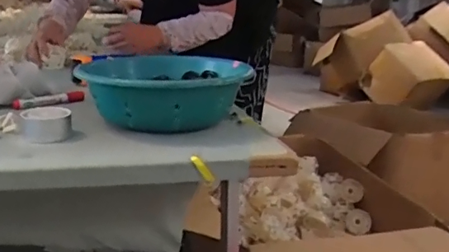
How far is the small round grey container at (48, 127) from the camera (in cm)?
66.6
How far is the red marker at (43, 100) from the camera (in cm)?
88.3
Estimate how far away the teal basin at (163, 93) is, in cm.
74.2
